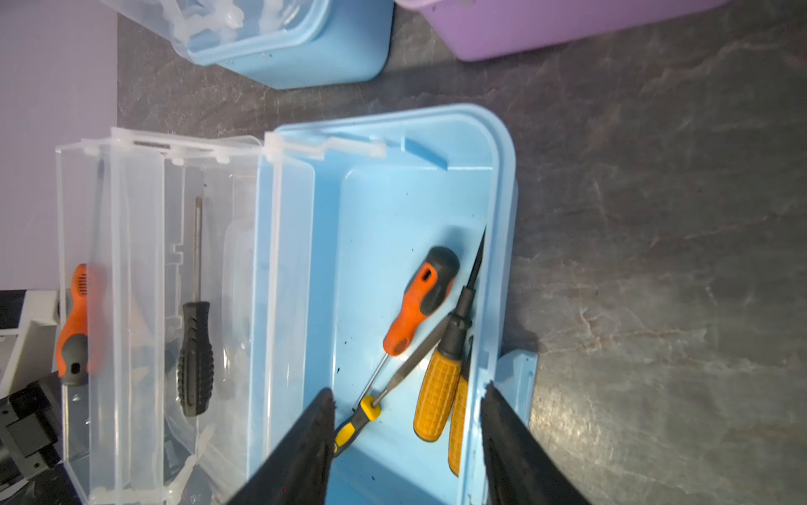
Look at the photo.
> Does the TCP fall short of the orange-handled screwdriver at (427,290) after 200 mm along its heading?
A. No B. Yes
A. No
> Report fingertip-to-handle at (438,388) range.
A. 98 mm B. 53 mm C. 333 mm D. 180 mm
A. 98 mm
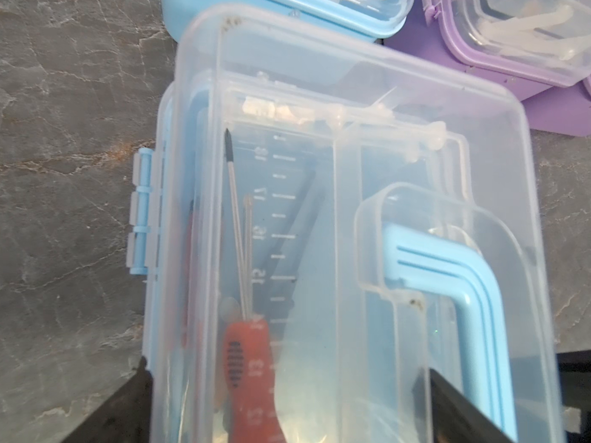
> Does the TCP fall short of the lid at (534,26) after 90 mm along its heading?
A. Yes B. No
A. Yes
